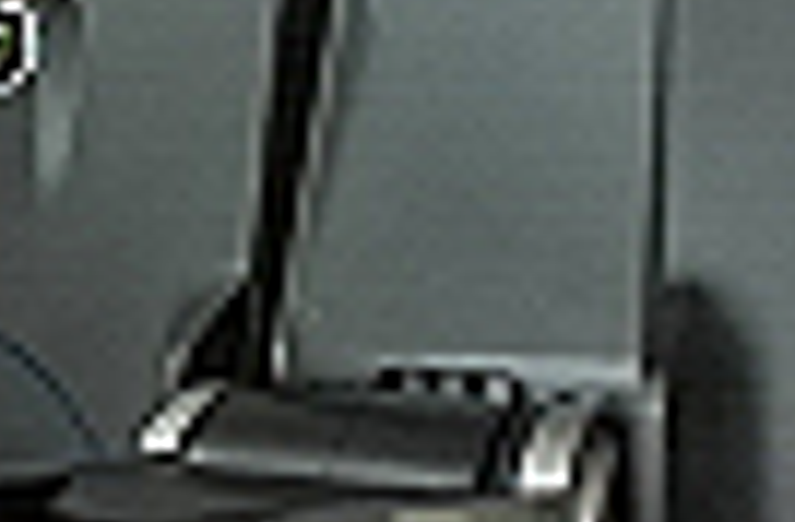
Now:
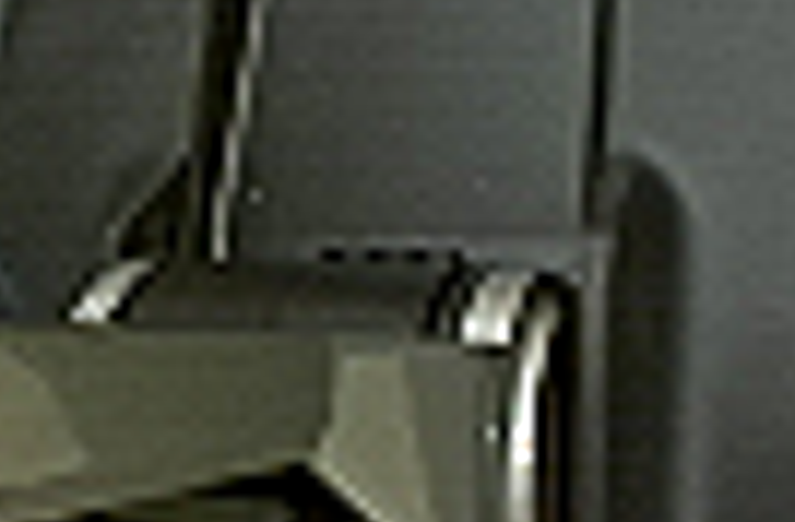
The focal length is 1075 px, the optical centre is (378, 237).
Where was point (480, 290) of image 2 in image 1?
[539, 427]
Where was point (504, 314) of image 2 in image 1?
[563, 452]
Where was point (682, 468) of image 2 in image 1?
out of view
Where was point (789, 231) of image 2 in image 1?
out of view
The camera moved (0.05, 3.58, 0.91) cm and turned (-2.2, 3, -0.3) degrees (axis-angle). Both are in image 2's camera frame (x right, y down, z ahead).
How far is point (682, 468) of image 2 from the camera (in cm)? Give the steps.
In image 1: out of view, so can't triangulate
Depth ≈ 38.1 cm
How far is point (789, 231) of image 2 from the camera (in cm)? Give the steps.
In image 1: out of view, so can't triangulate
Depth ≈ 38.8 cm
